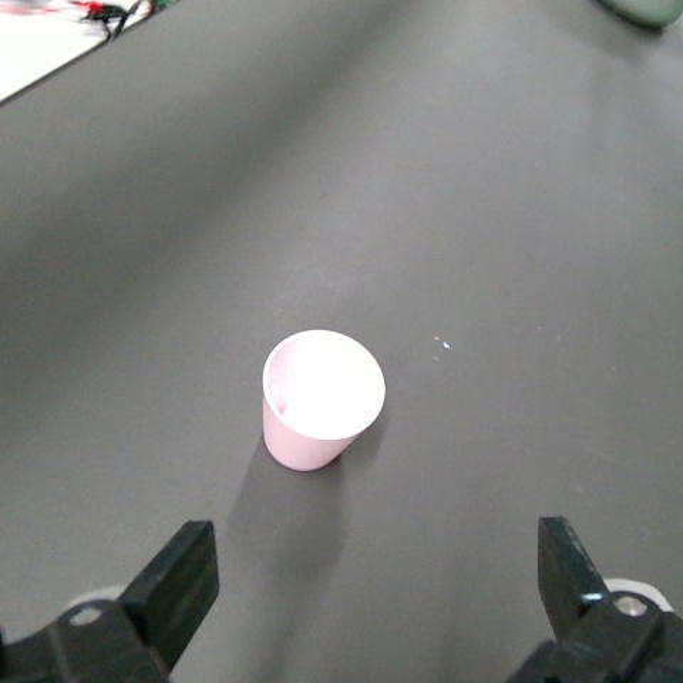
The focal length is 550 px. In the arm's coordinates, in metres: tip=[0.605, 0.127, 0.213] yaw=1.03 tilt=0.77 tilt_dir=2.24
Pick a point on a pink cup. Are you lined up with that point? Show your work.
Pink cup: pixel (322, 380)
Going straight down, the gripper lands at: (287, 647)
Gap right in the image ≈ 0.000 m
Gap up in the image ≈ 0.162 m
Image right, in the arm's axes = (cos(yaw), sin(yaw)) = (cos(1.03), sin(1.03)) = (0.515, 0.857)
Image up, in the arm's axes = (-sin(yaw), cos(yaw)) = (-0.857, 0.515)
Move = gap right × image right + gap up × image up = 0.000 × (0.515, 0.857) + 0.162 × (-0.857, 0.515) = (-0.139, 0.083) m
Goal = tip + move = (0.605, 0.127) + (-0.139, 0.083) = (0.466, 0.210) m
Distance to move = √((-0.139)² + 0.083²) = 0.162 m
Lined up (within 0.02 m)? 0.162 ≥ 0.02, so no
